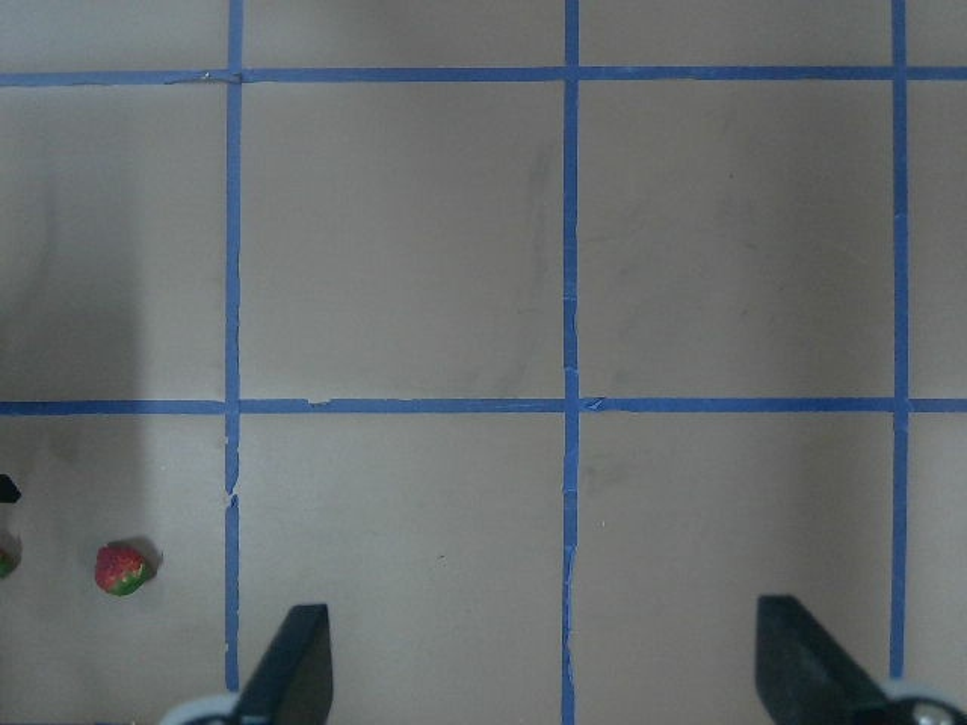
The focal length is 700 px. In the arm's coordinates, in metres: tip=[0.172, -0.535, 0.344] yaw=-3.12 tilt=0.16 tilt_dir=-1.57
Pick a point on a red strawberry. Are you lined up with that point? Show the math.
Red strawberry: at (123, 570)
Where the gripper would land: (507, 471)
Error right in the picture ~ -0.268 m
Error up in the picture ~ -0.062 m
Picture right, in the arm's axes = (cos(yaw), sin(yaw)) = (cos(-3.12), sin(-3.12)) = (-1.000, -0.022)
Picture up, in the arm's axes = (-sin(yaw), cos(yaw)) = (0.022, -1.000)
Move = error right * picture right + error up * picture up = -0.268 * (-1.000, -0.022) + (-0.062) * (0.022, -1.000) = (0.267, 0.068) m
Target = tip + move = (0.172, -0.535) + (0.267, 0.068) = (0.439, -0.467) m
Length of the move = sqrt(0.267**2 + 0.068**2) = 0.276 m
Lined up (within 0.02 m)? 0.276 >= 0.02, so no
